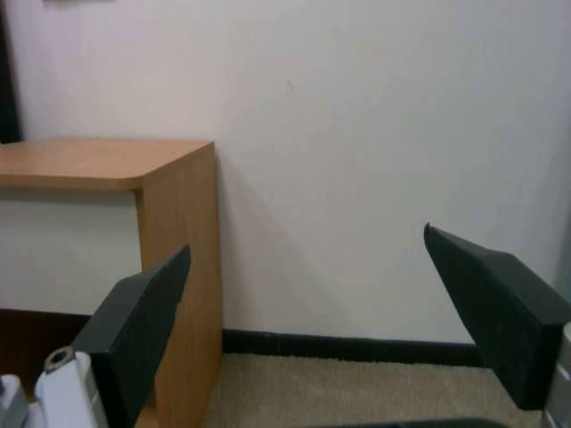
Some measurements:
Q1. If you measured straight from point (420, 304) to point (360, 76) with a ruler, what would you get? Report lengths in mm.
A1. 448

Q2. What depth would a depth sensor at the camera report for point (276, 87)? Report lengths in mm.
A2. 651

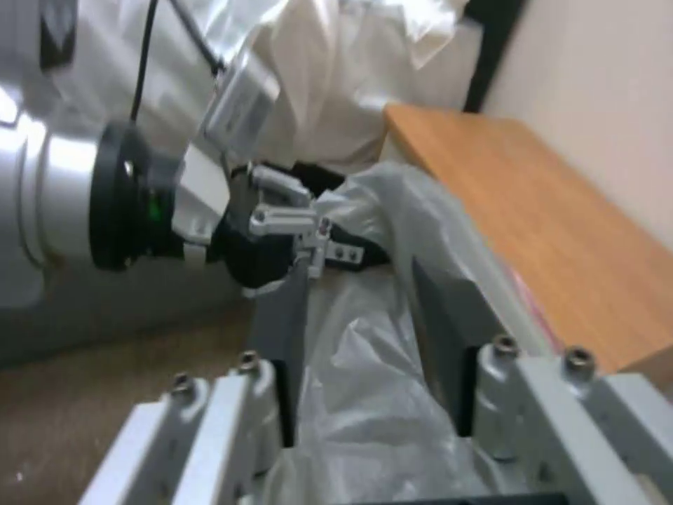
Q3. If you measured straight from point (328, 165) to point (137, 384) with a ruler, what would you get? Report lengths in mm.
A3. 448

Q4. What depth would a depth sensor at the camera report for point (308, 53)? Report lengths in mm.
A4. 373

